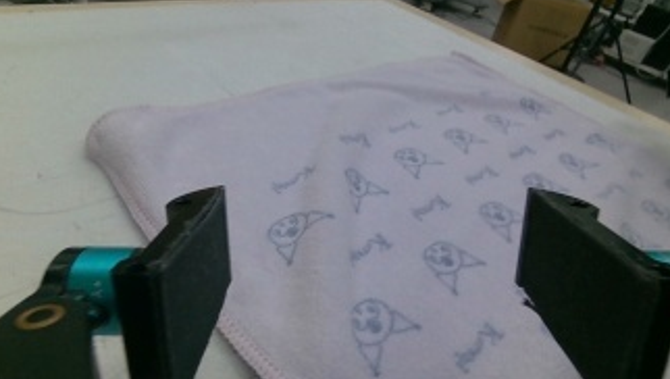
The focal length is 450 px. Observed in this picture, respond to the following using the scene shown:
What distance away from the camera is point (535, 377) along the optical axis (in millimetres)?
166

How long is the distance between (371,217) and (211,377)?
109 millimetres

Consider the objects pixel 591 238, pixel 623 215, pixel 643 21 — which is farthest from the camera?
pixel 643 21

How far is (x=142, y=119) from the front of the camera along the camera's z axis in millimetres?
250

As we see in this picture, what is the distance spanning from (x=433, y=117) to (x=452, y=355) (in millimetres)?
199

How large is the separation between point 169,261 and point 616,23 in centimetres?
339.3

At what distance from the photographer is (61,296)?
6.7 centimetres

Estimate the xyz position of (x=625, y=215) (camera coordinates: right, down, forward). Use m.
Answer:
(0.176, 0.016, 0.274)

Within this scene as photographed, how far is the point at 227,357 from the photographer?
0.148 metres

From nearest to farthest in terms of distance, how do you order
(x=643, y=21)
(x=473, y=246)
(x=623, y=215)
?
(x=473, y=246) → (x=623, y=215) → (x=643, y=21)

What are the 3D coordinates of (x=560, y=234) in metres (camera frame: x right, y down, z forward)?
(0.044, 0.009, 0.088)

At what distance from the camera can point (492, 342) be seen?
0.574 feet

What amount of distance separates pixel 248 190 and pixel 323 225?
0.041m

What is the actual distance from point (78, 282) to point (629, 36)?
341.3 centimetres

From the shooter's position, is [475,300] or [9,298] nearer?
[9,298]

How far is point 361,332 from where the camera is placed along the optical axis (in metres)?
0.166

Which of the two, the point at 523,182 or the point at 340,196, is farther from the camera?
the point at 523,182

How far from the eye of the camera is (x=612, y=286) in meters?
0.072

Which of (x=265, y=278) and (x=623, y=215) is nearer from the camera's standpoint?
(x=265, y=278)

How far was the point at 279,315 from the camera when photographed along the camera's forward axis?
0.165 meters

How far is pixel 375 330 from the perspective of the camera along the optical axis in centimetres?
16.9

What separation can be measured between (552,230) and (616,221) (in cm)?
21.4

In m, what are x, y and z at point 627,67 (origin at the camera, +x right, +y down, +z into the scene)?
(1.808, -0.753, 2.799)
